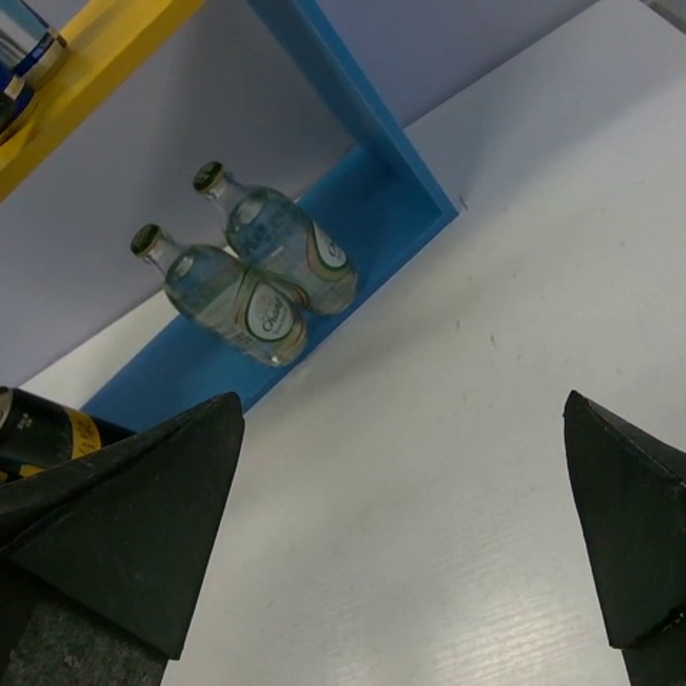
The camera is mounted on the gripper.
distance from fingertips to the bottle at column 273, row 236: 328 mm
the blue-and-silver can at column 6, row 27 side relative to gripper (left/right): left
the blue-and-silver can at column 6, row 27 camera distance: 371 mm
